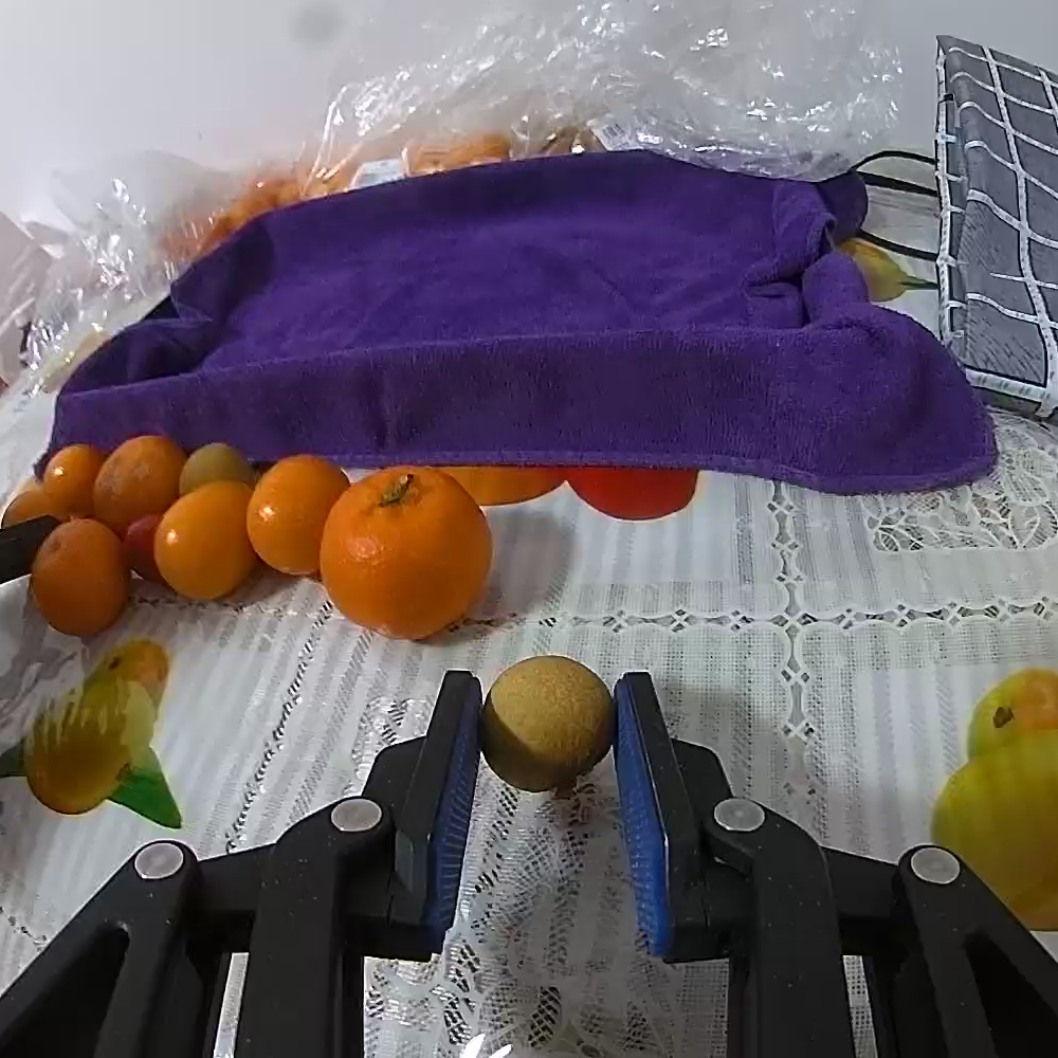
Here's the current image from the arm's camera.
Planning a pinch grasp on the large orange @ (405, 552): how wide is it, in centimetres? Approximately 4.1 cm.
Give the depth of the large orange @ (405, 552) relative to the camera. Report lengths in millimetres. Roughly 142 mm.
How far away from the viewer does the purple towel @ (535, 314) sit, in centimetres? Approximately 25.3 cm.
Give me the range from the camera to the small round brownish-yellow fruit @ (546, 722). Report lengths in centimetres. It's 10.6 cm away.
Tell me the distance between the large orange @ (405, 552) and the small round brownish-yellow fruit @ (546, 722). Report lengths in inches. Best guess: 2.2 in.
